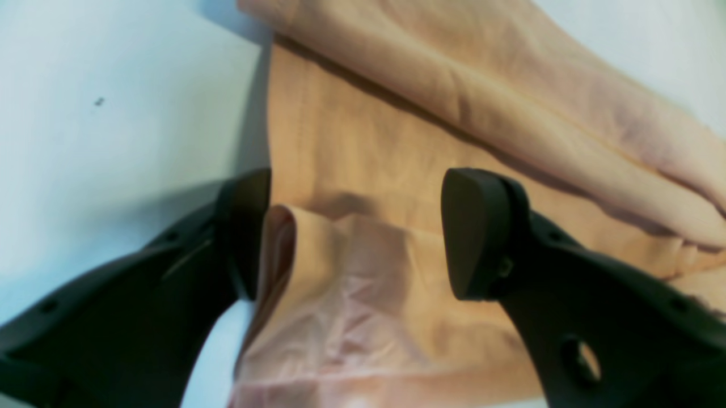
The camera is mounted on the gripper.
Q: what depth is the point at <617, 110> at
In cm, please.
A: Roughly 19 centimetres.
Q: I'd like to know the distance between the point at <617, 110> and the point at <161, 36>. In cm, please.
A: The distance is about 24 centimetres.
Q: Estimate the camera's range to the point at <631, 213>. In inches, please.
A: Approximately 7 inches.
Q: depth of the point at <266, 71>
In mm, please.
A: The point at <266, 71> sits about 120 millimetres away.
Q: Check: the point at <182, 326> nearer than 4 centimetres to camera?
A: No.
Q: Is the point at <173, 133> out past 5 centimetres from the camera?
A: Yes.
